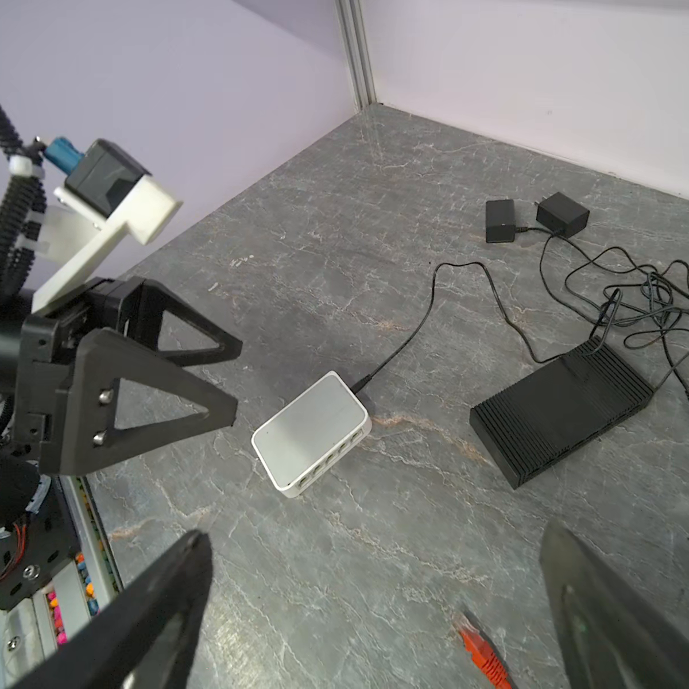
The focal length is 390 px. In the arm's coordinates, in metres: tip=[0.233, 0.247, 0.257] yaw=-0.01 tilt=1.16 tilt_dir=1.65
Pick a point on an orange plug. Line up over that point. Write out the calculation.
Orange plug: at (479, 647)
Going straight down, the gripper lands at: (440, 626)
Offset right in the image ≈ 0.026 m
Offset up in the image ≈ -0.012 m
Image right, in the arm's axes = (cos(yaw), sin(yaw)) = (cos(-0.01), sin(-0.01)) = (1.000, -0.010)
Image up, in the arm's axes = (-sin(yaw), cos(yaw)) = (0.010, 1.000)
Move = offset right * image right + offset up * image up = 0.026 * (1.000, -0.010) + (-0.012) * (0.010, 1.000) = (0.026, -0.012) m
Target = tip + move = (0.233, 0.247) + (0.026, -0.012) = (0.259, 0.235) m
Length of the move = sqrt(0.026^2 + (-0.012)^2) = 0.029 m
Lined up before the move (within 0.02 m)? 0.029 >= 0.02, so no
